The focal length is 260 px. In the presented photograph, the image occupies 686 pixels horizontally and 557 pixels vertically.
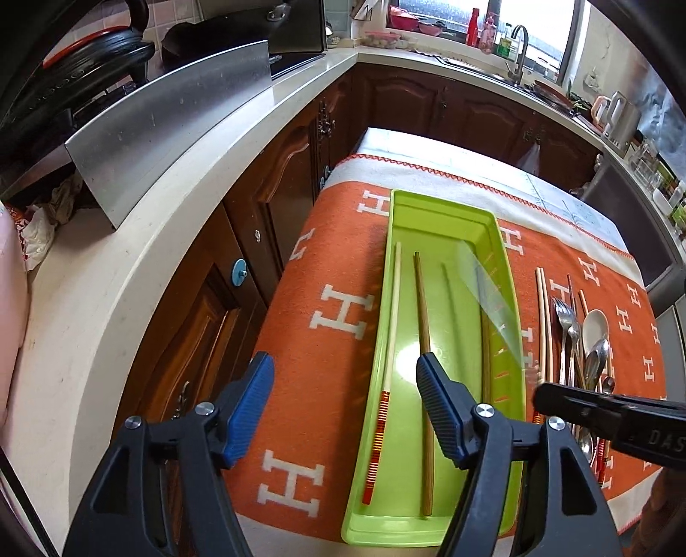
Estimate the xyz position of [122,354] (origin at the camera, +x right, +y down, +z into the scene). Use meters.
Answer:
(-0.143, 0.042, 0.124)

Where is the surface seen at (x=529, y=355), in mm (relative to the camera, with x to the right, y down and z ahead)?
(188, 64, 209)

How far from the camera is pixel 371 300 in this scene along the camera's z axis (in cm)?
23.4

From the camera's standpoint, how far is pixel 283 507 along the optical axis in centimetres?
14.1

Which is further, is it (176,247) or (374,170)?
(374,170)

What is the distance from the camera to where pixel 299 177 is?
1.623ft

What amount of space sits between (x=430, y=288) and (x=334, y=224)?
124mm

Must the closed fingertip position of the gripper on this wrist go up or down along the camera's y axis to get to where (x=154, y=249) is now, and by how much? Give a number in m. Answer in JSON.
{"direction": "up", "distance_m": 0.063}

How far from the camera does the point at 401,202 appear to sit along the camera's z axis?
26.0 cm

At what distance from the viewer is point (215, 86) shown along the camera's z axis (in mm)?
207

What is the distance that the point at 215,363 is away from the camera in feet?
1.009

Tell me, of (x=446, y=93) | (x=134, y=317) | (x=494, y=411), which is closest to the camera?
(x=494, y=411)

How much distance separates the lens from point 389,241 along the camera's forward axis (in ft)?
0.698

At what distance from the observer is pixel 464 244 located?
27.4cm

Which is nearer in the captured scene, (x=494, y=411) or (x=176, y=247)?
(x=494, y=411)

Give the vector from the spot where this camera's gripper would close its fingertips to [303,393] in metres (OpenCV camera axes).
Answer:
(-0.029, 0.044, 0.060)

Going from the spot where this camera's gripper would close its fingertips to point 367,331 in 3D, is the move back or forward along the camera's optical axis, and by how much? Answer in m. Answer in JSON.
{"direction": "forward", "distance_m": 0.088}

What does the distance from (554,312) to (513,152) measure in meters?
0.911

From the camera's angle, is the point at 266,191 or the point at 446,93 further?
the point at 446,93

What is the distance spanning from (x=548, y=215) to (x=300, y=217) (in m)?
0.488

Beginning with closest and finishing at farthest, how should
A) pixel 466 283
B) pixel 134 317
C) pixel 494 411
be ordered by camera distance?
pixel 494 411, pixel 134 317, pixel 466 283

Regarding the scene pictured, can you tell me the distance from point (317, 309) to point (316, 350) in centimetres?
3.7

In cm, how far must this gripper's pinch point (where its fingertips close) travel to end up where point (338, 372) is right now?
7.5

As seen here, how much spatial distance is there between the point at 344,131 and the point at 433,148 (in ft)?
1.622

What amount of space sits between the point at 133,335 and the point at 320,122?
56.4cm

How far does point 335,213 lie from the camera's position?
29.6cm

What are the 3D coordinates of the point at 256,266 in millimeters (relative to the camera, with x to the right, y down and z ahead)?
(-128, -37, 382)
